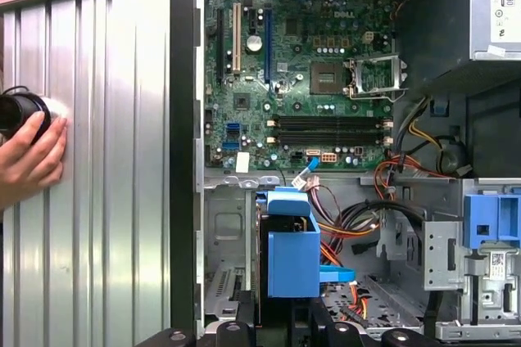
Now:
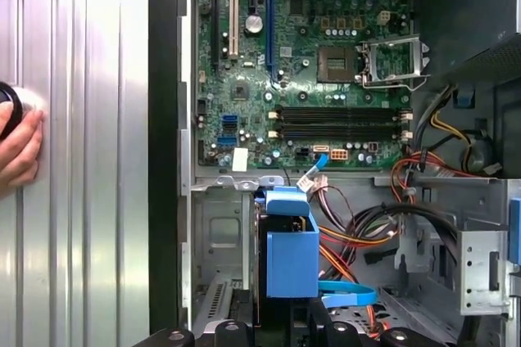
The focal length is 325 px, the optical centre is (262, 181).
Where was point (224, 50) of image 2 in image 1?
[228, 66]
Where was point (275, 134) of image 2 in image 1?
[273, 140]
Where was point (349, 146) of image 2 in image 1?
[337, 150]
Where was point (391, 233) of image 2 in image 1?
[373, 226]
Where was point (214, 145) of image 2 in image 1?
[219, 149]
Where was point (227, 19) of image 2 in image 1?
[231, 38]
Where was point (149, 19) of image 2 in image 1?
[170, 49]
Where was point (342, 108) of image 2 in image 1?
[332, 117]
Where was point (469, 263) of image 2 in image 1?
[431, 248]
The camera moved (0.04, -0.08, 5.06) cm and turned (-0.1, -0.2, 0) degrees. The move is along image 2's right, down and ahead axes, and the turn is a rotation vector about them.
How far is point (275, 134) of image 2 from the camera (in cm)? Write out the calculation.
Match in image 1: (273, 140)
Lens distortion: small
Corrected for the turn = (273, 140) rotated by (0.1, 0.2, 0) degrees = (274, 139)
Shift in y = 139 - 134 = 5 px, too small to triangulate
Depth ≈ 36.3 cm
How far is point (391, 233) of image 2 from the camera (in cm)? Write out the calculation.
Match in image 1: (373, 226)
Lens distortion: small
Corrected for the turn = (373, 226) rotated by (0.1, 0.2, 0) degrees = (374, 225)
Shift in x = 374 - 391 = -17 px
Pixels from centre = 374 - 262 = 112 px
Depth = (focal length * move right - pixels from centre * move ahead) / shift = (325 * 0.04 - 112 * 5.06) / (-17) = (13 - 566.72) / (-17) = -553.72 / (-17) = 32.6 cm
